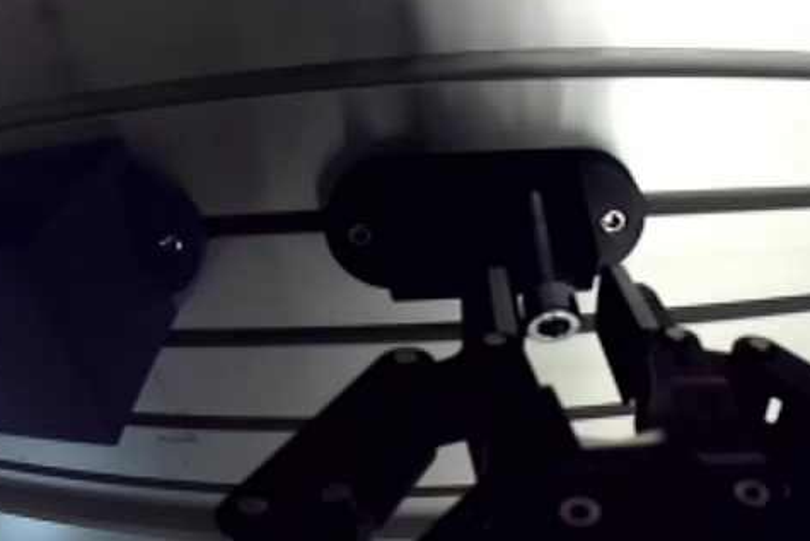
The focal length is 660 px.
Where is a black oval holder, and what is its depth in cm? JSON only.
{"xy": [422, 227], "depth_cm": 20.3}
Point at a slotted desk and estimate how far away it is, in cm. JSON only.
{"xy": [575, 4], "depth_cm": 18.1}
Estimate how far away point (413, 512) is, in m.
0.305
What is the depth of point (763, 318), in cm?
24.4
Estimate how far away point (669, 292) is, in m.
0.234
